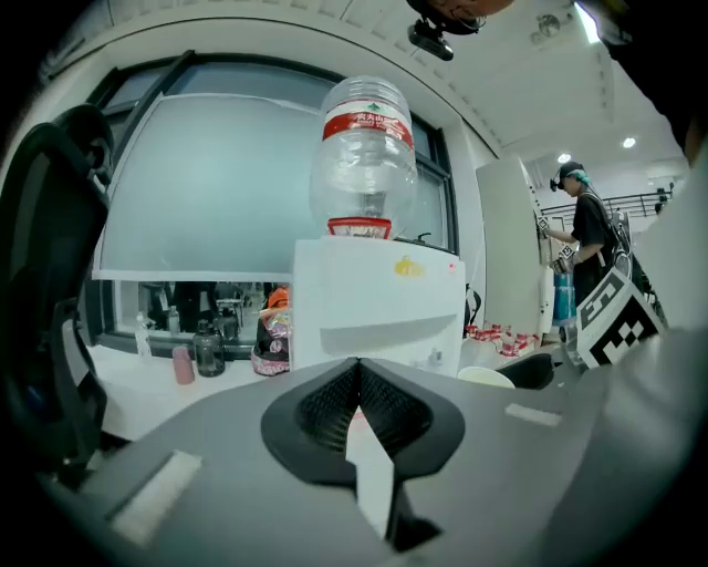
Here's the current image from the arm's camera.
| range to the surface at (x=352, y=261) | 180 millimetres |
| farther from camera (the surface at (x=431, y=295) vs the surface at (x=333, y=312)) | the surface at (x=431, y=295) |
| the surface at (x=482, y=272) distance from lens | 1130 millimetres |
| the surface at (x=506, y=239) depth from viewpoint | 978 millimetres |
